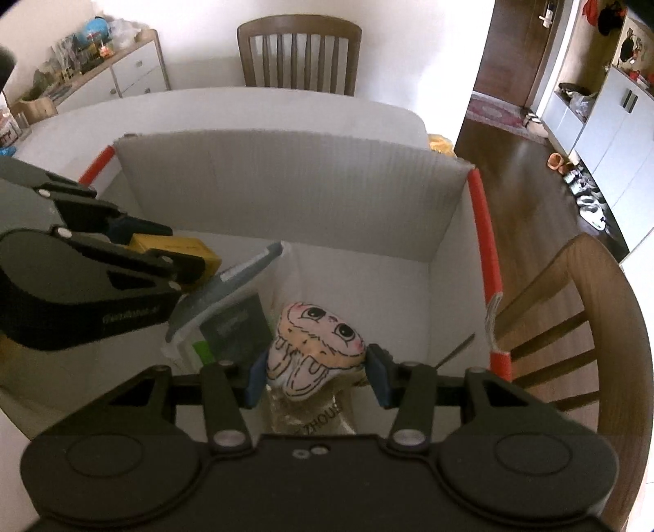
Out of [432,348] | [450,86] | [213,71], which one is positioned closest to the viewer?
[432,348]

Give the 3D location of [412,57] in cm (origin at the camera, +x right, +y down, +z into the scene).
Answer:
(33.7, -80.5, 85.2)

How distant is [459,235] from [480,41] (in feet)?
3.551

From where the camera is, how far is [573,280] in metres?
0.297

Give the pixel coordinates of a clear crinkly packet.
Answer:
[311,418]

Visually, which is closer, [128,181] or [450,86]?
[128,181]

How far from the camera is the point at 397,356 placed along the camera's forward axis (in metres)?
0.216

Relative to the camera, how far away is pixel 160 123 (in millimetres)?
399

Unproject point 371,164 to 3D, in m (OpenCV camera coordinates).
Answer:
(0.034, -0.074, 0.186)

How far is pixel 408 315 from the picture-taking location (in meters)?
0.232

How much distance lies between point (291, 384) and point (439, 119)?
126.4 centimetres

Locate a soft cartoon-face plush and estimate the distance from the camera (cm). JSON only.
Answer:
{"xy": [315, 348], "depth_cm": 12.9}

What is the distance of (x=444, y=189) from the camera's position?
0.609 ft

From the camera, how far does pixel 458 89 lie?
912 millimetres

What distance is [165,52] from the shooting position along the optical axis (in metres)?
0.918

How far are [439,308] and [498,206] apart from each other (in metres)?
1.516

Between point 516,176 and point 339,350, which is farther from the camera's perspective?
point 516,176

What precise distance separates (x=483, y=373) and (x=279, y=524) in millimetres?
76

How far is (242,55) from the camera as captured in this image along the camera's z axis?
34.86 inches
